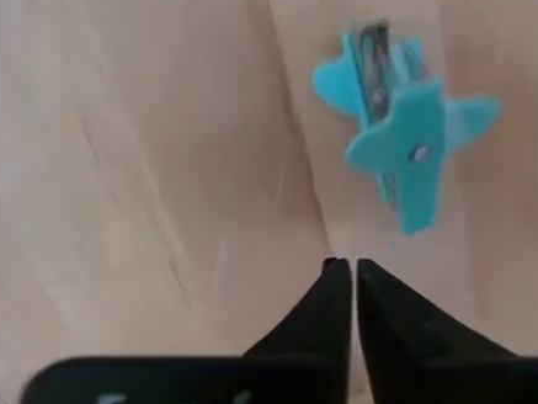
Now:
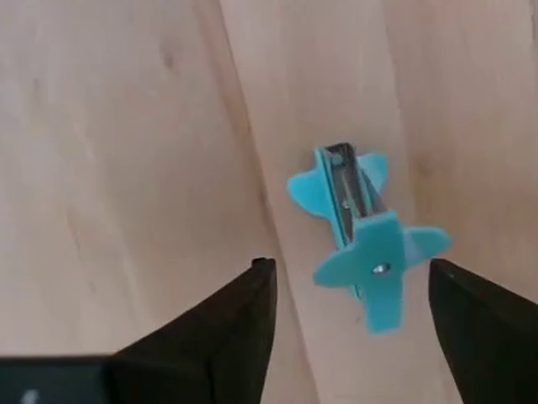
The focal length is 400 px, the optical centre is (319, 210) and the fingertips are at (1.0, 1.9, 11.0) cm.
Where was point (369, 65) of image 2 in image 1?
out of view
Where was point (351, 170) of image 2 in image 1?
[384, 50]
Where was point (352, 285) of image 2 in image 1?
[382, 179]
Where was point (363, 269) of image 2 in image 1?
[399, 152]
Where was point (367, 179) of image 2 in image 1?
[407, 49]
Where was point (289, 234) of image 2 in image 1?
[316, 137]
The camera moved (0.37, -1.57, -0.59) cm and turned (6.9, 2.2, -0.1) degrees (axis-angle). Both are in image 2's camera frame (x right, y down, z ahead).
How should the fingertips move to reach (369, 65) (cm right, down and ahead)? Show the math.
Match in image 1: out of view, so can't triangulate
Estimated depth ≈ 12.4 cm
Right of the camera = (x − centre x) × depth ÷ focal length = (369 − 319) × 12.4 ÷ 400 = 1.6 cm
Down from the camera = (y − centre y) × depth ÷ focal length = (65 − 210) × 12.4 ÷ 400 = -4.5 cm
From the fingertips = (right, down, depth) − fingertips = (1.6, -4.5, 12.4) − (1.0, 1.9, 11.0) = (0.6, -6.4, 1.4) cm
If I closed now, would that point be between the fingertips? no
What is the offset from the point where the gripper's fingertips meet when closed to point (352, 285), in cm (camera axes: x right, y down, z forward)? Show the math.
Match in image 1: (382, 179)
Lens distortion: small
Corrected for the turn = (382, 179) rotated by (-6.9, -2.2, 0.1) degrees = (366, 227)
Disparity in y = 227 − 285 = -58 px
Pixels from centre = 227 − 210 = 17 px
Depth = (focal length × move down − pixels from centre × move ahead) ÷ disparity = (400 × (-1.57) − 17 × (-0.59)) ÷ (-58) = (-628 − (-10.03)) ÷ (-58) = -617.97 ÷ (-58) = 10.7 cm
Right of the camera = (x − centre x) × depth ÷ focal length = (352 − 319) × 10.7 ÷ 400 = 0.9 cm
Down from the camera = (y − centre y) × depth ÷ focal length = (285 − 210) × 10.7 ÷ 400 = 2.0 cm
From the fingertips = (right, down, depth) − fingertips = (0.9, 2.0, 10.7) − (1.0, 1.9, 11.0) = (-0.1, 0.1, -0.3) cm
If I closed now, would that point be between the fingertips? yes
